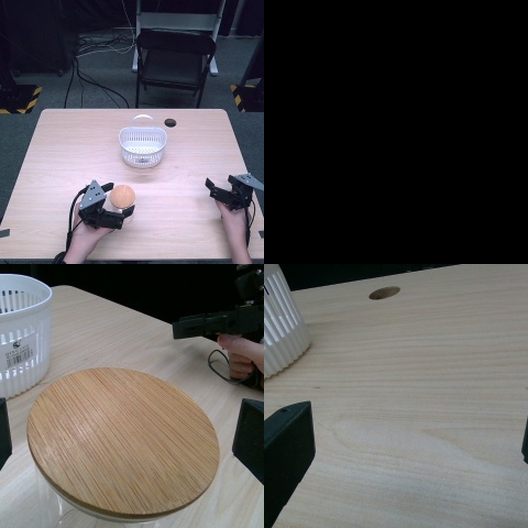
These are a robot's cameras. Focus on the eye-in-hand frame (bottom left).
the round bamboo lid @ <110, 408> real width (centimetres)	6.5
